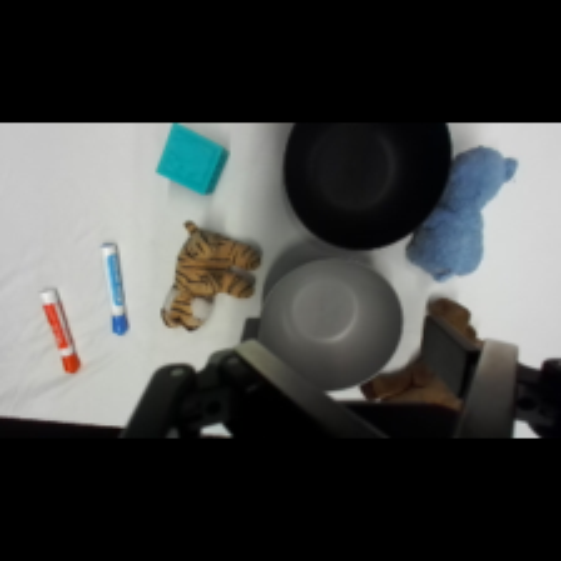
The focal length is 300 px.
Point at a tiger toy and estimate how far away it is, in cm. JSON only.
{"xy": [206, 276], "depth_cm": 34.1}
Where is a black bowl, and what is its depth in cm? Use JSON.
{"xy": [366, 179], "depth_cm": 37.8}
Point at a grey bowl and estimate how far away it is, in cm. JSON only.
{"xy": [329, 319], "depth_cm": 42.3}
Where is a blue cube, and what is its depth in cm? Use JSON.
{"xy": [191, 159], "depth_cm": 32.1}
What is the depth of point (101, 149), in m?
0.362
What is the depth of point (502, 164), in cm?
31.6
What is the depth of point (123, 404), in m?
0.457
